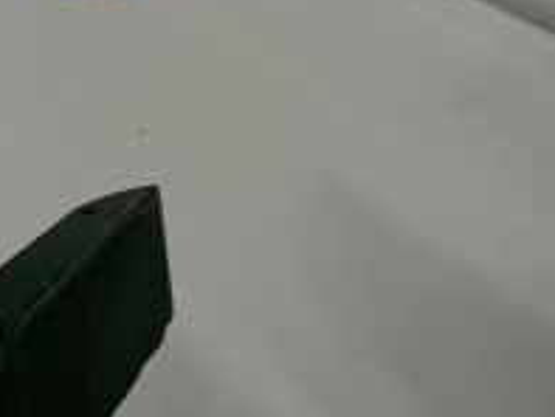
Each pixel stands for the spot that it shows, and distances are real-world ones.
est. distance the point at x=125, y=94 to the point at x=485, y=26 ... 11.0 cm
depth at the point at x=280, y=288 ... 14.7 cm
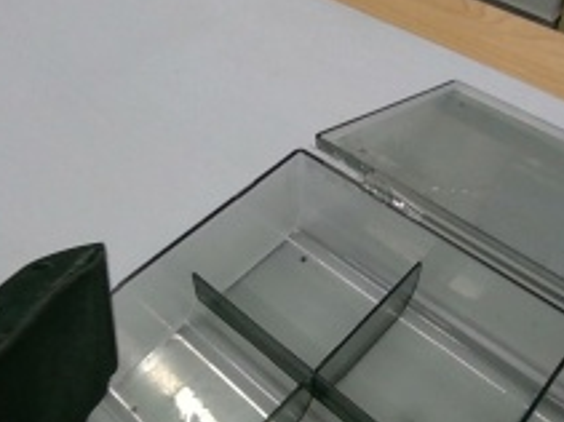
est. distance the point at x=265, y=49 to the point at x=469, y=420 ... 24.6 cm
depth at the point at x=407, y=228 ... 20.5 cm
